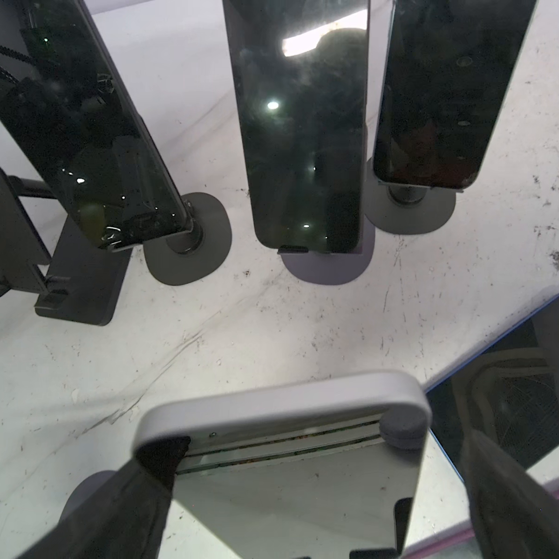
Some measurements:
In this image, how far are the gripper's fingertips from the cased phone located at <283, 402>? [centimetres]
3.7

